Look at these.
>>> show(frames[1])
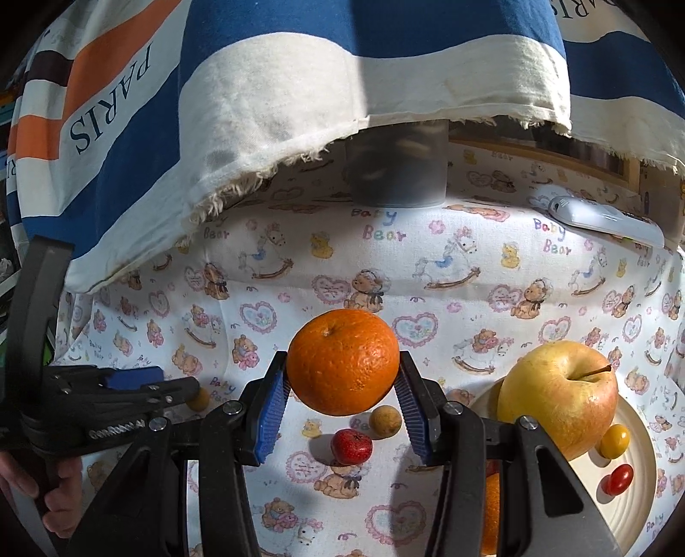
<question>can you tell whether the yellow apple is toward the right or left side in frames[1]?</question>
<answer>right</answer>
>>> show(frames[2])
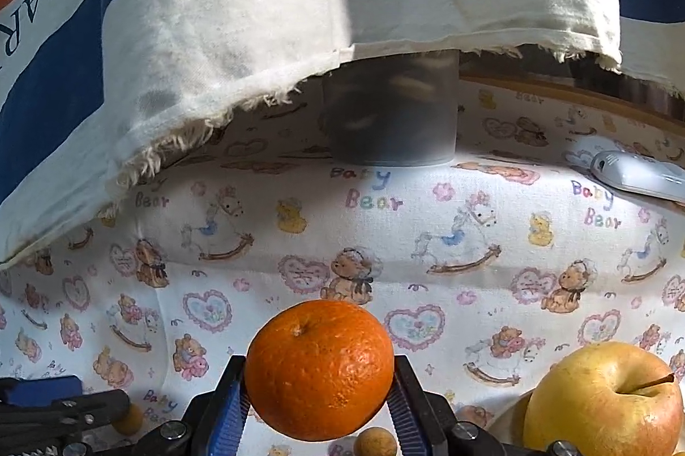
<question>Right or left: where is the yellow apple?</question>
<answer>right</answer>
